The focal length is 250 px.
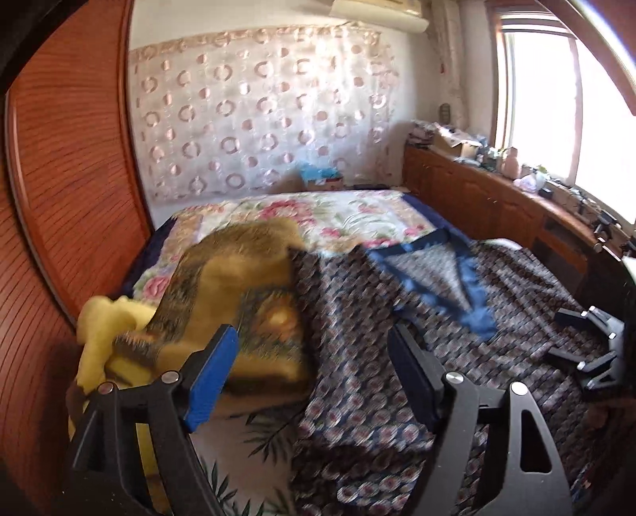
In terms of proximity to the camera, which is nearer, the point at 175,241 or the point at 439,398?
the point at 439,398

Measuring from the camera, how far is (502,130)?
4.192ft

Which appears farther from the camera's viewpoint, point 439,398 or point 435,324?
point 435,324

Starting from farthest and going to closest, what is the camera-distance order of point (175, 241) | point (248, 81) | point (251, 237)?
point (248, 81), point (175, 241), point (251, 237)

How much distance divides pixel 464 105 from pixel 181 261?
7.740 ft

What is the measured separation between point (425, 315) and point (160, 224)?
2.27 meters

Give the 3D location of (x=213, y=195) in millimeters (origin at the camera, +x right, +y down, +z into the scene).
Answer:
(-829, -612, 1892)

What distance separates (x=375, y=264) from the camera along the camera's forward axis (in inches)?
14.13

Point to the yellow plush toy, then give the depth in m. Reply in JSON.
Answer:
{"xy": [107, 330], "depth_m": 0.319}

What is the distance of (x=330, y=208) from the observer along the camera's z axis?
1231 millimetres

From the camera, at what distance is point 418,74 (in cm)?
157.5

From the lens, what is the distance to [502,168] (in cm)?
123.2

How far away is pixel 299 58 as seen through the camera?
1.39m

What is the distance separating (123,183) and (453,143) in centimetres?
202.6

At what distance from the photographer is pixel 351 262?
1.169 feet

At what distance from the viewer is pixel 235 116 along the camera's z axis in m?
1.58

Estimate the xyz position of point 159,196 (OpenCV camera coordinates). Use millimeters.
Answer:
(-1319, -617, 1775)

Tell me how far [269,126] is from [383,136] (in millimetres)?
979
